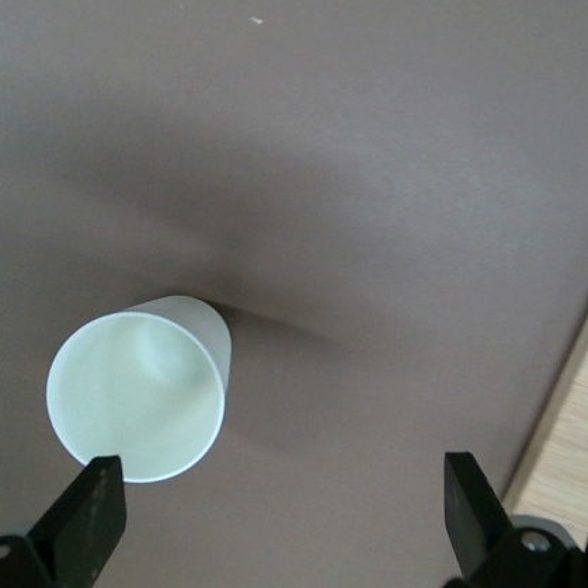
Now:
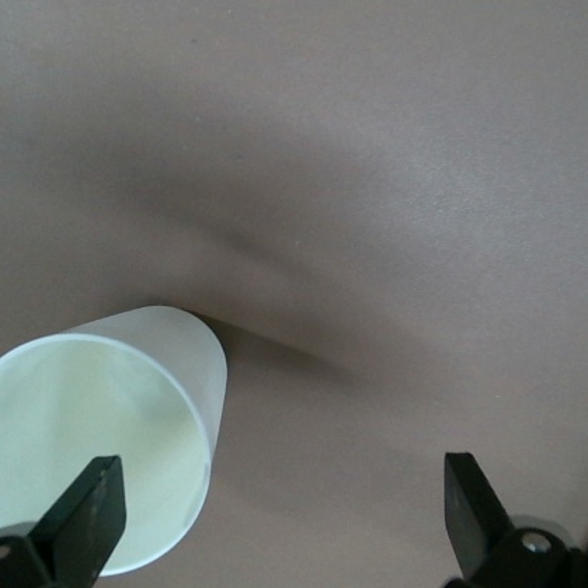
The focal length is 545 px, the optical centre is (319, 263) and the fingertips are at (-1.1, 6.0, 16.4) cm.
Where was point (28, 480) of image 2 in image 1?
[95, 427]
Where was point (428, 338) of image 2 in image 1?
[384, 307]
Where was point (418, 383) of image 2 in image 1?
[378, 342]
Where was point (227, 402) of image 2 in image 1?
[231, 368]
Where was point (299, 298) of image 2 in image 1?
[284, 283]
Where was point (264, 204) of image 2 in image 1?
[253, 210]
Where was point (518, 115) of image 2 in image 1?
[438, 132]
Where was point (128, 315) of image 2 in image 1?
[156, 302]
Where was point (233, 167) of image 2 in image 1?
[227, 184]
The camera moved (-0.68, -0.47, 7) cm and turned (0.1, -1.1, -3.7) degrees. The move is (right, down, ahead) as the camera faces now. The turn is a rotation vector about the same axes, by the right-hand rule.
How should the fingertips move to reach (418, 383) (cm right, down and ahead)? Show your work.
In image 1: (378, 342)
Lens distortion: small
Without the rotation = (378, 342) rotated by (-0.1, 1.1, 3.7) degrees = (383, 347)
Shift in y = 347 - 383 = -36 px
Pixels from centre = 347 - 263 = 84 px
Depth = (focal length * move down - pixels from centre * move ahead) / shift = (545 * (-0.47) - 84 * 7) / (-36) = (-256.15 - 588) / (-36) = -844.15 / (-36) = 23.4 cm
Right of the camera = (x - centre x) * depth / focal length = (418 - 319) * 23.4 / 545 = 4.3 cm
Down from the camera = (y - centre y) * depth / focal length = (383 - 263) * 23.4 / 545 = 5.2 cm
From the fingertips = (right, down, depth) - fingertips = (4.3, 5.2, 23.4) - (-1.1, 6.0, 16.4) = (5.4, -0.8, 7.0) cm
Would the fingertips close on that exact spot? no
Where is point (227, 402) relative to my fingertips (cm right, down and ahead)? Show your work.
In image 1: (231, 368)
Lens distortion: small
Without the rotation = (231, 368) rotated by (-0.1, 1.1, 3.7) degrees = (235, 363)
Shift in y = 363 - 402 = -39 px
Pixels from centre = 363 - 263 = 100 px
Depth = (focal length * move down - pixels from centre * move ahead) / shift = (545 * (-0.47) - 100 * 7) / (-39) = (-256.15 - 700) / (-39) = -956.15 / (-39) = 24.5 cm
Right of the camera = (x - centre x) * depth / focal length = (227 - 319) * 24.5 / 545 = -4.1 cm
Down from the camera = (y - centre y) * depth / focal length = (402 - 263) * 24.5 / 545 = 6.2 cm
From the fingertips = (right, down, depth) - fingertips = (-4.1, 6.2, 24.5) - (-1.1, 6.0, 16.4) = (-3.0, 0.2, 8.1) cm
Would the fingertips close on that exact spot? no
